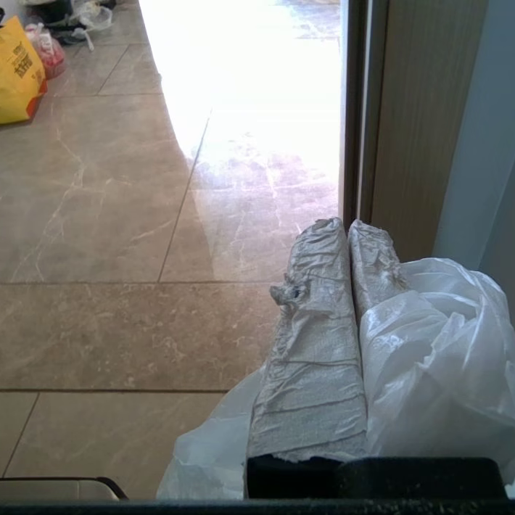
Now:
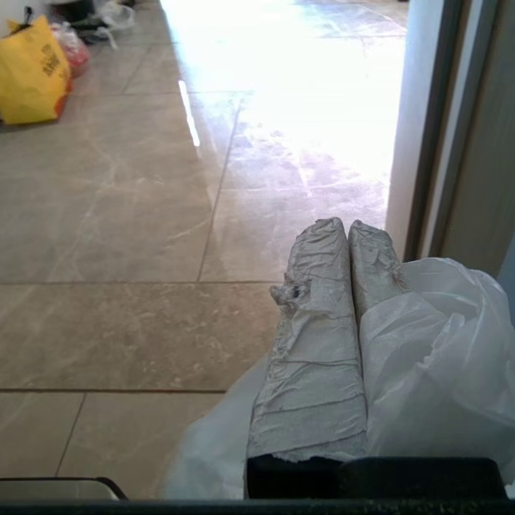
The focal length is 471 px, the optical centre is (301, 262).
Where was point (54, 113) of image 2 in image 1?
[26, 114]
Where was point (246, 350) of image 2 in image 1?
[201, 350]
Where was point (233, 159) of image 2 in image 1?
[202, 160]
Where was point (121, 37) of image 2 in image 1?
[99, 38]
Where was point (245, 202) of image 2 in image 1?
[211, 202]
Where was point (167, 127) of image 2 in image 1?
[138, 128]
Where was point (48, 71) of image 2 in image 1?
[20, 72]
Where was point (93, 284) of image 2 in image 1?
[54, 285]
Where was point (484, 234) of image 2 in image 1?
[409, 234]
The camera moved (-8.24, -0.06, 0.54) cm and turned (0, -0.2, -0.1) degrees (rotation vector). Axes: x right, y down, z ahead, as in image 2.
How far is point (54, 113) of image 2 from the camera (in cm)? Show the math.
In image 1: (26, 114)
Lens distortion: small
With the camera's turn undone = (26, 114) rotated by (0, 0.2, 0.1) degrees = (28, 114)
Shift in x = 28 − 54 = -26 px
Pixels from centre = 28 − 301 = -273 px
Depth = (focal length × move right − pixels from centre × move ahead) / shift = (471 × (-8.24) − (-273) × 0.54) / (-26) = (-3881.04 − (-147.42)) / (-26) = -3733.62 / (-26) = 143.6 cm
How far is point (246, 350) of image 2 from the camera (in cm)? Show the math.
In image 1: (201, 350)
Lens distortion: small
With the camera's turn undone = (201, 350) rotated by (0, 0.2, 0.1) degrees = (203, 350)
Shift in x = 203 − 246 = -43 px
Pixels from centre = 203 − 301 = -98 px
Depth = (focal length × move right − pixels from centre × move ahead) / shift = (471 × (-8.24) − (-98) × 0.54) / (-43) = (-3881.04 − (-52.92)) / (-43) = -3828.12 / (-43) = 89.0 cm
